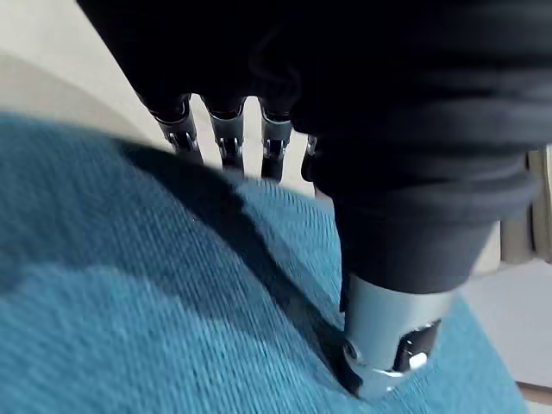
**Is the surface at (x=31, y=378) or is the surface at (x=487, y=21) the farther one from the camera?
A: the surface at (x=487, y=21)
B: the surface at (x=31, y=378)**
B: the surface at (x=31, y=378)

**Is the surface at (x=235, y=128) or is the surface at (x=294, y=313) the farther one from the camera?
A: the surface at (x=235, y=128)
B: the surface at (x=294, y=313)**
A: the surface at (x=235, y=128)

